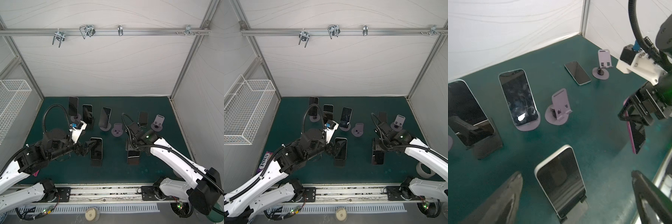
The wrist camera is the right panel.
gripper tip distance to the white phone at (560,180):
15.2 centimetres.
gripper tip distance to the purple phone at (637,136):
27.9 centimetres.
